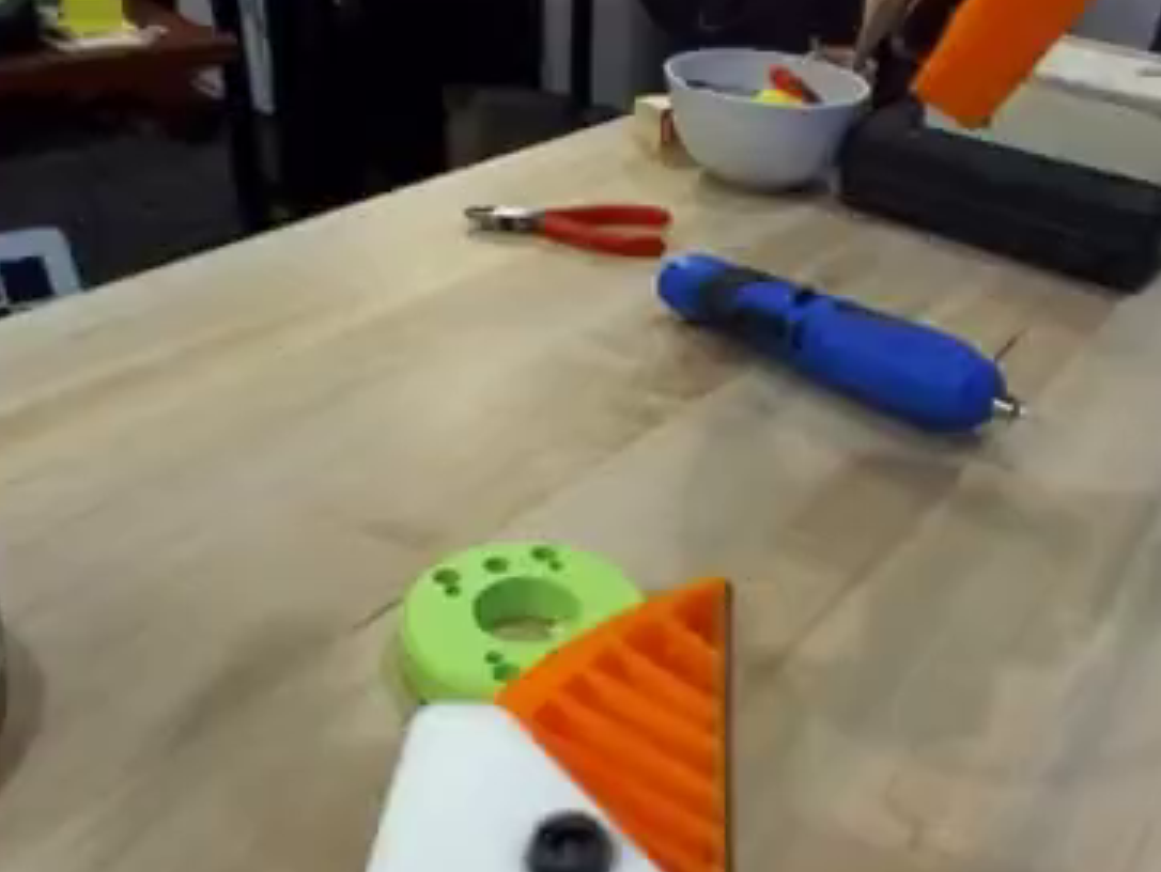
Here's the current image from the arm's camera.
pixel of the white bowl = (761, 110)
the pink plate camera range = No pink plate in view.
